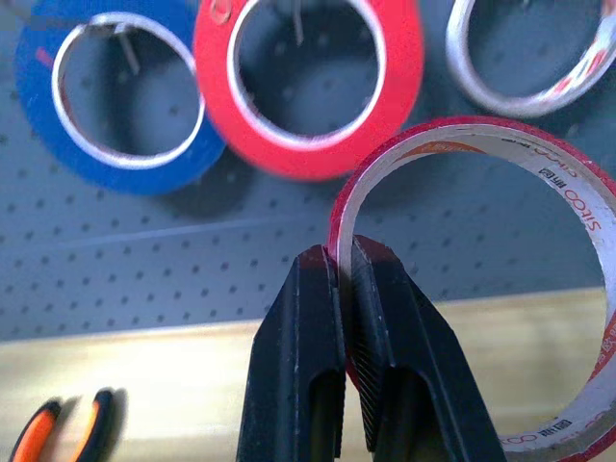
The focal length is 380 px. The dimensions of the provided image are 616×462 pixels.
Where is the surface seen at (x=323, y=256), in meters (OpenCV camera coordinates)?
(0.005, 0.006, 0.084)

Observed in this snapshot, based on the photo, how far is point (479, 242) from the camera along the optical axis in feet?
0.971

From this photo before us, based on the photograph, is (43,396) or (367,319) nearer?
(367,319)

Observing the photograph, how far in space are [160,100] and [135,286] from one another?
6.35 inches

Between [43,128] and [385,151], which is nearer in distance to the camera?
[385,151]

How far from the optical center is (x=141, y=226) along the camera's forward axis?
28.2 centimetres

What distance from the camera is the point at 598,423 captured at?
0.286ft

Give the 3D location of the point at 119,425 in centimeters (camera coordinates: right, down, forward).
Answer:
(-13.2, 14.3, 27.4)

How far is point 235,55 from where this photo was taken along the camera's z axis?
0.180 m

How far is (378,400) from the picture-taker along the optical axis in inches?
2.47

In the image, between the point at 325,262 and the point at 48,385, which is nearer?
the point at 325,262

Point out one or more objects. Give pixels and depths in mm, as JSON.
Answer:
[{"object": "tape", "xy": [423, 151], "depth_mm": 100}]

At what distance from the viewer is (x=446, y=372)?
0.060 metres

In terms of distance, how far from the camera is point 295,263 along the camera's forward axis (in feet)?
0.269

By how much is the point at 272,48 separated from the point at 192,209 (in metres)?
0.126

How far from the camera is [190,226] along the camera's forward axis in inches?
11.10

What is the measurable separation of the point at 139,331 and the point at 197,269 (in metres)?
0.096

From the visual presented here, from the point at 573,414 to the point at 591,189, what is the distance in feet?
0.190
